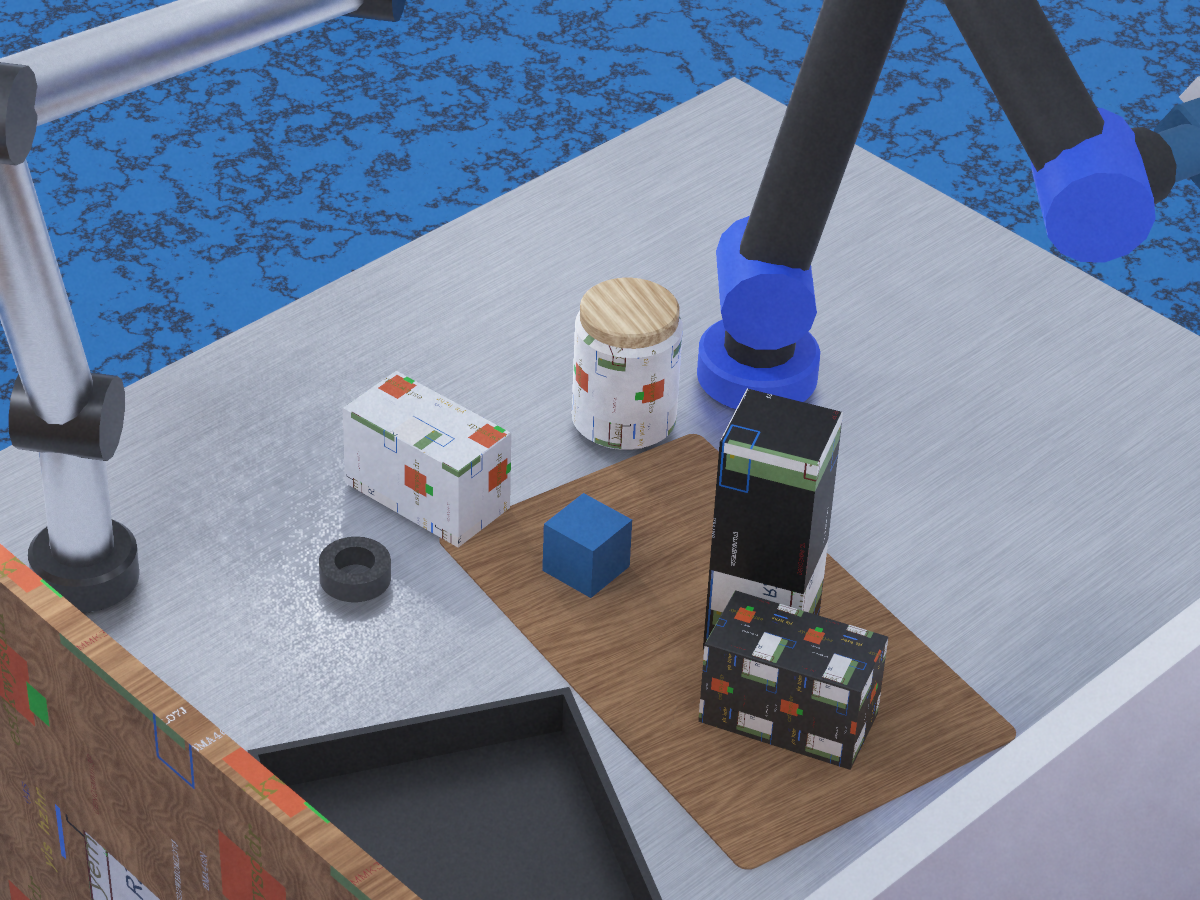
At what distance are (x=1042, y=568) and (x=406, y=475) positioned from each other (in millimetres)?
516

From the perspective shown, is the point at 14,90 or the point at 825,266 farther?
the point at 825,266

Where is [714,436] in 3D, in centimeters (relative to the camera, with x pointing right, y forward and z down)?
(9.7, 237.1, -1.1)

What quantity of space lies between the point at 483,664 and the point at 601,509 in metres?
0.162

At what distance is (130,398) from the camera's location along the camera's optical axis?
2382 millimetres

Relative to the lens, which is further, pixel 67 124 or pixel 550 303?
pixel 67 124

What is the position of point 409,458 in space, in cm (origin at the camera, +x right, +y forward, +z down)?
(-15.1, 222.8, 0.7)

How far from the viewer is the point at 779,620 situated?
2.074 meters

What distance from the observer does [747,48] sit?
4569 millimetres

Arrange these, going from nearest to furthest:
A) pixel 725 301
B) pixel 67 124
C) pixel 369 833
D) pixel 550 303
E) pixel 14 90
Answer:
pixel 14 90
pixel 369 833
pixel 725 301
pixel 550 303
pixel 67 124

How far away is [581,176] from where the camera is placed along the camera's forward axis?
8.744 ft

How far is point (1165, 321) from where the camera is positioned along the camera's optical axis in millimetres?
2520

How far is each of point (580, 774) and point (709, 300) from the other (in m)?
0.604

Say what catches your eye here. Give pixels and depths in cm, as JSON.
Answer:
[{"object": "box", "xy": [773, 503], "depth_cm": 205.1}, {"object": "jar", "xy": [626, 363], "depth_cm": 228.3}]

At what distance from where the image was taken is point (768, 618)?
2.075m

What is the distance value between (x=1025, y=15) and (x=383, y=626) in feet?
2.207

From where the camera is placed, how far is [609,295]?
231.1cm

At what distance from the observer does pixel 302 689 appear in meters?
2.119
